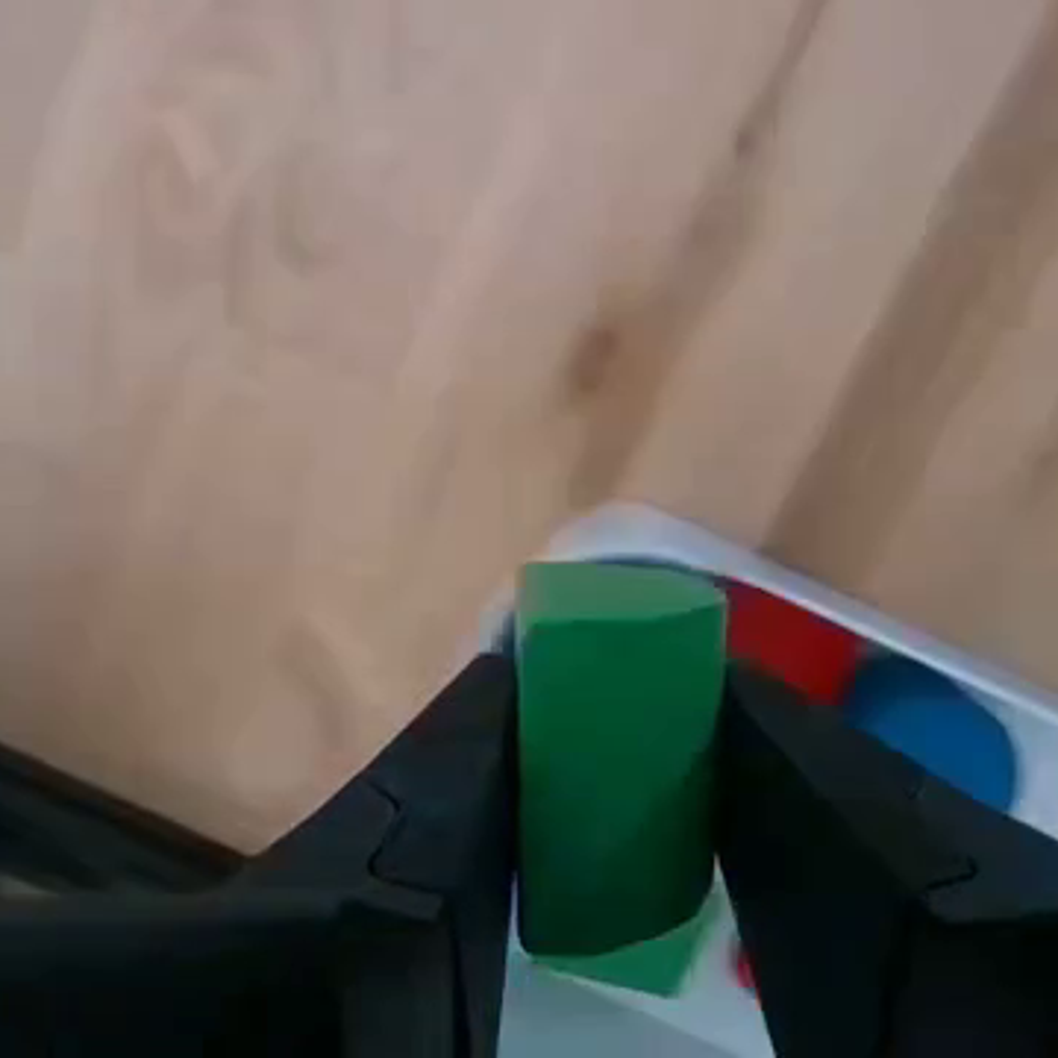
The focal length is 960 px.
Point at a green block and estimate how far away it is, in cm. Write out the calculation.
Position in the image: (615, 621)
Edges: (621, 565), (621, 947)
Apparent size = 947 − 565 = 382 px
Physical size ≈ 3.8 cm
Distance from the camera = focal length × physical size / apparent size = 960 × 3.8 / 382 = 9.5 cm
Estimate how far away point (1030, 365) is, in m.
0.212
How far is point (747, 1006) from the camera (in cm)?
25.4
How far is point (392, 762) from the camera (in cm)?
7.6
